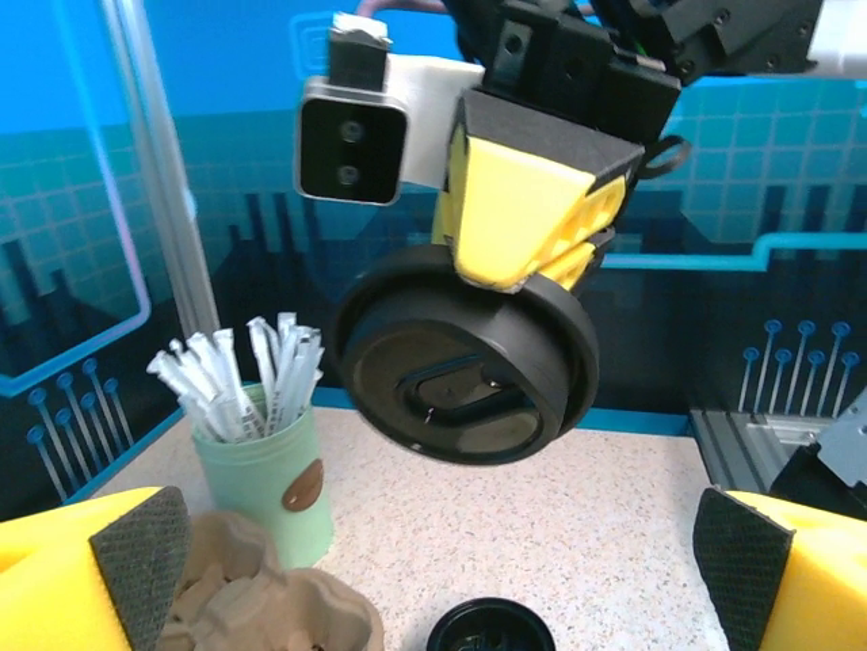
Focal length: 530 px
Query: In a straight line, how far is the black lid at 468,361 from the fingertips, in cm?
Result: 6.4 cm
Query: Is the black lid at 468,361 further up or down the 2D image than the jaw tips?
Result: up
